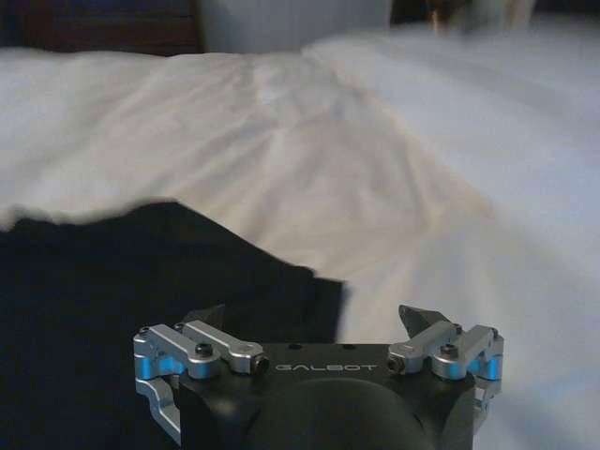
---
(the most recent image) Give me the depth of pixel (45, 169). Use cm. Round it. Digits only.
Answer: 48
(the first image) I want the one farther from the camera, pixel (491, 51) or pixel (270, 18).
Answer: pixel (270, 18)
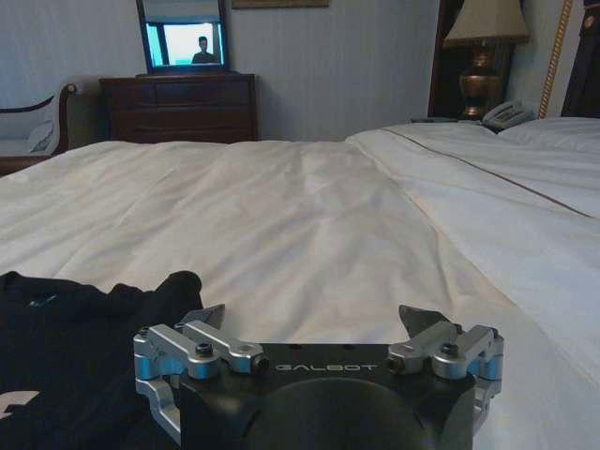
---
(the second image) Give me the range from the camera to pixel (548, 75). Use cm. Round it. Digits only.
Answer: 183
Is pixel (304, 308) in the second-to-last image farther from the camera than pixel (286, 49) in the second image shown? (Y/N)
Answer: N
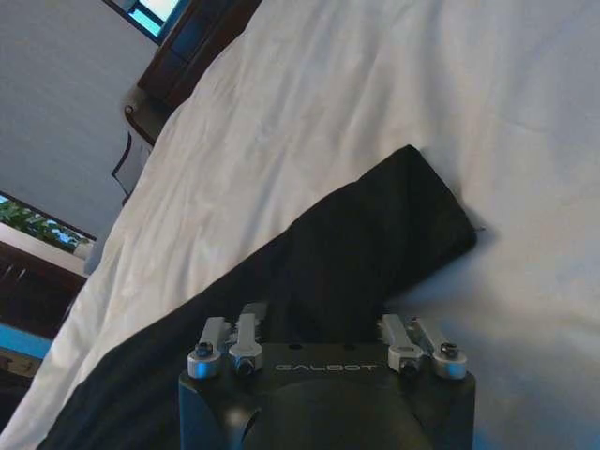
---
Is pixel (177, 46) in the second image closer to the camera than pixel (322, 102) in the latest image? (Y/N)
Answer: N
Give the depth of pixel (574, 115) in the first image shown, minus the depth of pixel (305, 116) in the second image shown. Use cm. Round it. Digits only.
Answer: -295
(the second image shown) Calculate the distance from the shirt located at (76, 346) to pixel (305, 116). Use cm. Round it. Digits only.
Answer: 318
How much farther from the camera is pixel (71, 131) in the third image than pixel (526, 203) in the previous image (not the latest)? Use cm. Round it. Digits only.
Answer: 296
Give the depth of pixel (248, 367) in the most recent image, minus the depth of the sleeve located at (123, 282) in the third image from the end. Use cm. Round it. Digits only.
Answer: -17
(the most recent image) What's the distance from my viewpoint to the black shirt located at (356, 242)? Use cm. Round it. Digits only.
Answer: 22
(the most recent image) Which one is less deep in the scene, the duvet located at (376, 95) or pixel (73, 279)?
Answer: duvet located at (376, 95)
